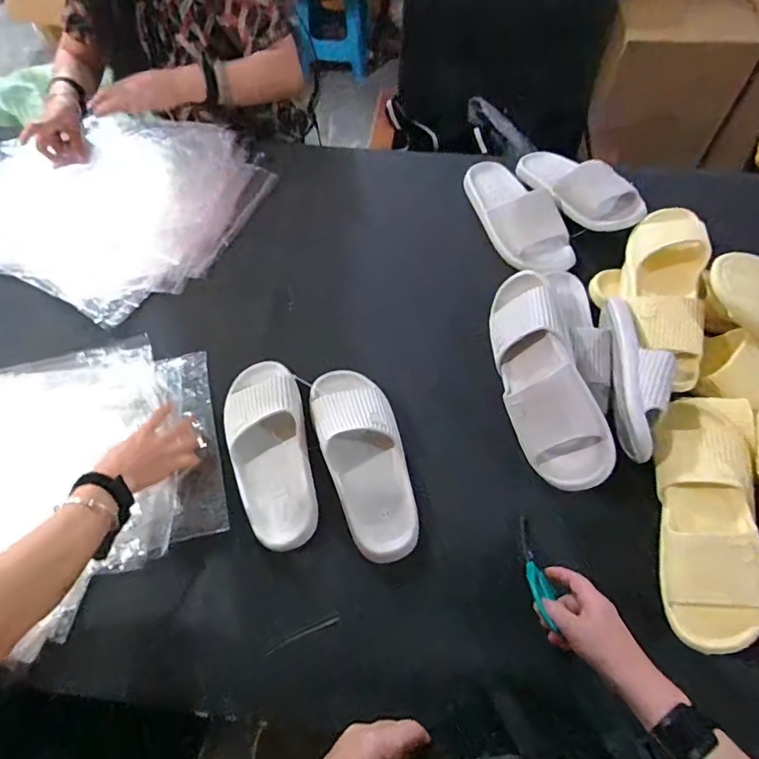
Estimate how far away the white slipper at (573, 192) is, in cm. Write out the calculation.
Edge pixels: (533, 152), (631, 228)
Real size across the view ≈ 21.8 cm
Size in the image = √((631 - 533)² + (228 - 152)²) = 124 px
Focal length ≈ 500 px
Depth = focal length · real size / size in the image = 500 · 21.8 / 124 = 87.9 cm
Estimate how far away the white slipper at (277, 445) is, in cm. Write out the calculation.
Edge pixels: (254, 364), (284, 552)
Real size across the view ≈ 25.7 cm
Size in the image = √((284 - 254)² + (552 - 364)²) = 190 px
Depth = focal length · real size / size in the image = 500 · 25.7 / 190 = 67.6 cm
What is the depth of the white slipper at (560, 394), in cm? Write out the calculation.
Edge pixels: (502, 283), (588, 489)
Real size across the view ≈ 30.5 cm
Size in the image = √((588 - 502)² + (489 - 283)²) = 223 px
Depth = focal length · real size / size in the image = 500 · 30.5 / 223 = 68.4 cm
